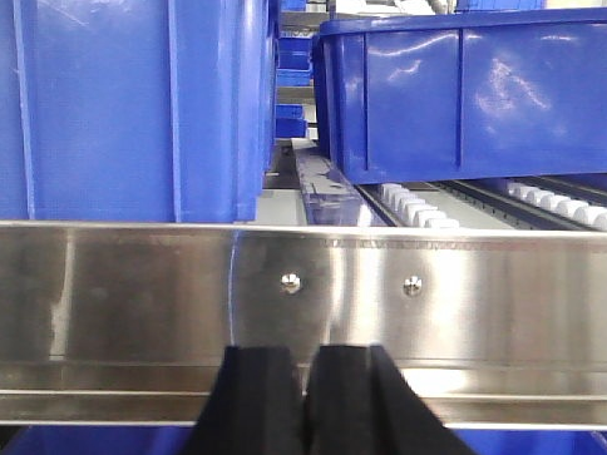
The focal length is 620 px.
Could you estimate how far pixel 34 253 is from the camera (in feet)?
0.904

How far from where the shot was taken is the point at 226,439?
0.278 feet

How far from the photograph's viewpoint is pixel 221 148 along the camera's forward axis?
0.294 metres

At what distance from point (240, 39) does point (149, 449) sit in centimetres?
68.1

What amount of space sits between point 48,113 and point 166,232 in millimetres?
78

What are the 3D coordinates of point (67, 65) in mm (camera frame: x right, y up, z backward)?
(-107, 73, -280)

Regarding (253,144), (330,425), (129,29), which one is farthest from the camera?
(253,144)

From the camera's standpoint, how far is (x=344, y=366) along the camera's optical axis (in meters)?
0.104

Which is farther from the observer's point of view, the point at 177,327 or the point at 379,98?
the point at 379,98

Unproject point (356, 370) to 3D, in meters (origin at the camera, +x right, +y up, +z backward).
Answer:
(0.009, -0.024, -0.103)

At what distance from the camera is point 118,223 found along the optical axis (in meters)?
0.278

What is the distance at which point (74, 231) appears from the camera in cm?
27.6

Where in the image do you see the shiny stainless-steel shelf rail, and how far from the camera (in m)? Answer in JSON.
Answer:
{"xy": [300, 283], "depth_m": 0.287}

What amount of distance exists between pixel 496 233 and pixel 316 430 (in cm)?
21.8

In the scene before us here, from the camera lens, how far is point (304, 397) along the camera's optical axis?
0.321 feet

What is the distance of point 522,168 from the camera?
27.55 inches

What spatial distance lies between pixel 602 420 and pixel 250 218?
0.203 metres

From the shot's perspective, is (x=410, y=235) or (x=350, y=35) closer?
(x=410, y=235)
